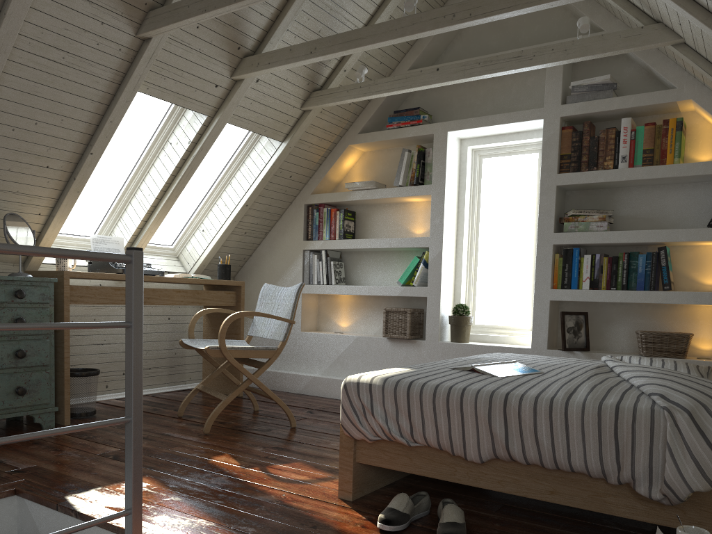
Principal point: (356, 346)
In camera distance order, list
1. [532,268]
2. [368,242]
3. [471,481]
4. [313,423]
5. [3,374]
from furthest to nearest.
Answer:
[368,242] → [532,268] → [313,423] → [3,374] → [471,481]

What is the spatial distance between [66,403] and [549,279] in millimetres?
2740

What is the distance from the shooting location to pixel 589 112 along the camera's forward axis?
11.1ft

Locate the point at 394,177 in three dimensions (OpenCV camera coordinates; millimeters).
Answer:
(271, -1184, 4288)

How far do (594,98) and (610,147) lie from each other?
287mm

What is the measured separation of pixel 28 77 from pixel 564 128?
2.74m

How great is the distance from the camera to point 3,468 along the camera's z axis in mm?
2405

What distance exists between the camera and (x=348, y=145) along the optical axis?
425cm

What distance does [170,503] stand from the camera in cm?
207

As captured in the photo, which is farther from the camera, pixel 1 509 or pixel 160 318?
pixel 160 318

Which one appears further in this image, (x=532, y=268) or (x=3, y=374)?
(x=532, y=268)

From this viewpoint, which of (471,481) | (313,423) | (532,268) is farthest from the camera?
(532,268)

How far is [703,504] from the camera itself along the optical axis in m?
1.56

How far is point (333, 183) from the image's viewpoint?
451 cm

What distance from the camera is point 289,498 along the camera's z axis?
2.16m

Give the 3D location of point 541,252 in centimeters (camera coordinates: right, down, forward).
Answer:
(108, -55, 355)

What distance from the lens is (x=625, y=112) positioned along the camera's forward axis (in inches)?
132

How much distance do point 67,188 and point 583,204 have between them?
114 inches

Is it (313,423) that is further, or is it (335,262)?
(335,262)

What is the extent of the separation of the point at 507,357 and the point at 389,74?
2.25 metres

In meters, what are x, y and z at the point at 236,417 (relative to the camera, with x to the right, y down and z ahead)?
(-0.70, 0.41, 3.56)

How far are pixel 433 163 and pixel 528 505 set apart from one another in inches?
96.6

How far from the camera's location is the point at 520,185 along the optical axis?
3963mm
